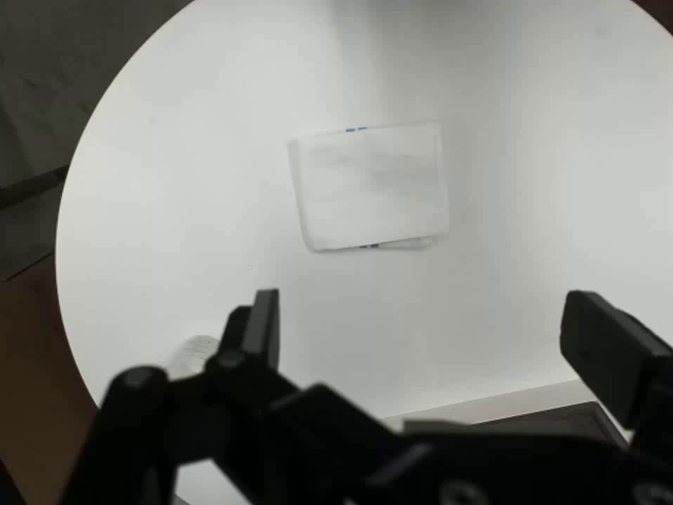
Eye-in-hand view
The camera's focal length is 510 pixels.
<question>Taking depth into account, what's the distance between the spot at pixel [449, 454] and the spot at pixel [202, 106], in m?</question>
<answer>About 0.588 m, straight-line.</answer>
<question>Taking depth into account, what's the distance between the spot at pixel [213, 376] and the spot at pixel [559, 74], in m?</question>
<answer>About 0.588 m, straight-line.</answer>
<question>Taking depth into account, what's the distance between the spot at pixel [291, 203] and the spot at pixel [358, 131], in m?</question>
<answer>About 0.122 m, straight-line.</answer>
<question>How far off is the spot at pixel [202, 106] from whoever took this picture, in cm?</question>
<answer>60.7 cm.</answer>
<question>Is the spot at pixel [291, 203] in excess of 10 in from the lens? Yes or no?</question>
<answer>Yes.</answer>
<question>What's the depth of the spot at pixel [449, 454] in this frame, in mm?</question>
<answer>Close to 87 mm.</answer>
